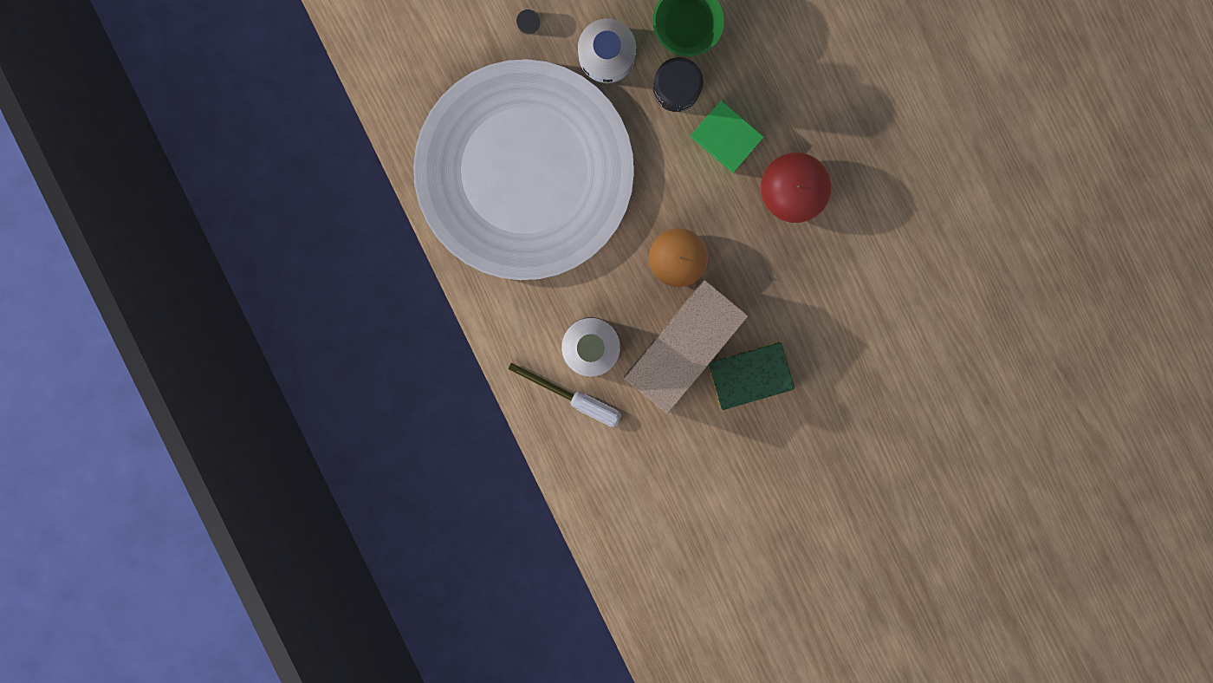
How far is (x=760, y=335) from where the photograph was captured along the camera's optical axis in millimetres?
3784

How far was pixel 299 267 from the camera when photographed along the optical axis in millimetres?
4688

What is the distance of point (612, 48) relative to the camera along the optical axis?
3.612 meters

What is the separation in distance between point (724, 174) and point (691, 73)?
0.576ft

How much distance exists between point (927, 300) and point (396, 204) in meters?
1.125

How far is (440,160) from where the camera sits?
376.8cm

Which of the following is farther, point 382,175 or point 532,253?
point 382,175

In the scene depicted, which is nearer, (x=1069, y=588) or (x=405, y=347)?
(x=1069, y=588)

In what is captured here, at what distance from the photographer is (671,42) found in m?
3.772

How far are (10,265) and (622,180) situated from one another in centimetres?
126.0

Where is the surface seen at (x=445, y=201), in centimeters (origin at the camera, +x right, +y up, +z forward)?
(-18.0, 15.7, 376.9)

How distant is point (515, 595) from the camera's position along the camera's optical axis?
4696 mm

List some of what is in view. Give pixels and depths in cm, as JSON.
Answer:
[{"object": "box", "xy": [685, 347], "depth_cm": 369.9}, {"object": "bottle", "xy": [591, 347], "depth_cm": 361.3}]

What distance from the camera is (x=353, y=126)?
4.685 metres

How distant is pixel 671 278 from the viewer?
12.240 ft

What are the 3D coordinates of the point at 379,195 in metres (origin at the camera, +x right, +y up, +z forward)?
(-0.316, 0.204, 4.686)

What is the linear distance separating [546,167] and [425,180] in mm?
136
